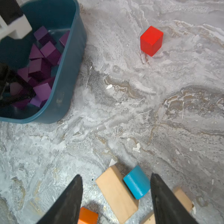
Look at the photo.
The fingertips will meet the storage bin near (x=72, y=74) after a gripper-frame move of 9.0 centimetres to the left, 3.8 centimetres up and 18.3 centimetres forward.
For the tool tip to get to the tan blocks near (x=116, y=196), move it 0.3 centimetres to the left, 8.3 centimetres down and 4.0 centimetres forward.
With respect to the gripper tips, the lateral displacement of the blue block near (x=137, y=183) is 2.5 centimetres to the right.
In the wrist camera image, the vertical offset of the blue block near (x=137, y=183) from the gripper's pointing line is 6.8 centimetres down.
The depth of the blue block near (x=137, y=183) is 16.7 centimetres.
